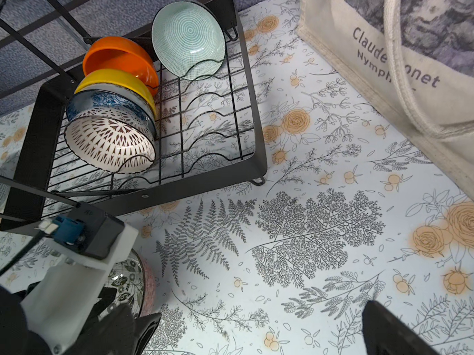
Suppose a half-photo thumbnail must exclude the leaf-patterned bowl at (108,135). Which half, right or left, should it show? right
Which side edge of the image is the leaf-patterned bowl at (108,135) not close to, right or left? right
